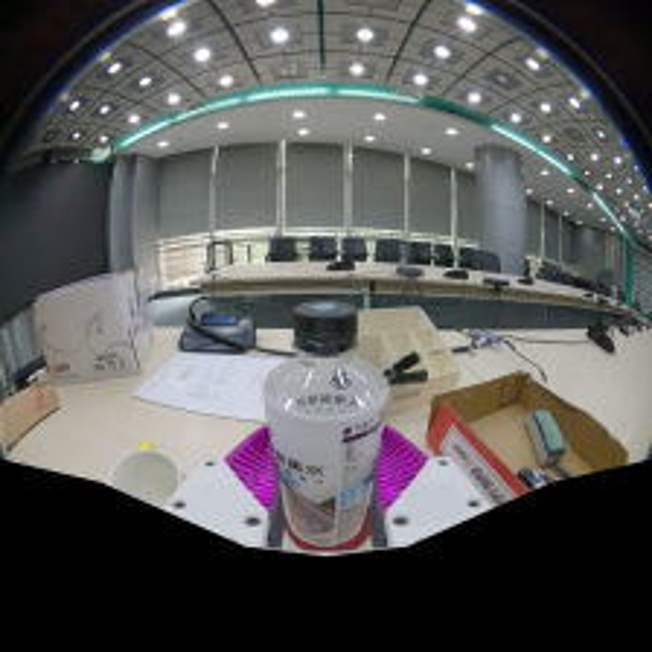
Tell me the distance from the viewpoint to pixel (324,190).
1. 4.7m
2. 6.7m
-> 1
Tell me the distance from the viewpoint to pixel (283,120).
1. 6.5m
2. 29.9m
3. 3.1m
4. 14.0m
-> 3
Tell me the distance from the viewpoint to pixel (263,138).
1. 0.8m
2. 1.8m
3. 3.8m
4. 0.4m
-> 3
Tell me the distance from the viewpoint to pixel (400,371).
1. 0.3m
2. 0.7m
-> 1
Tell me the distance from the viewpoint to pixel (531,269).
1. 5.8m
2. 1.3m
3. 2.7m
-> 1
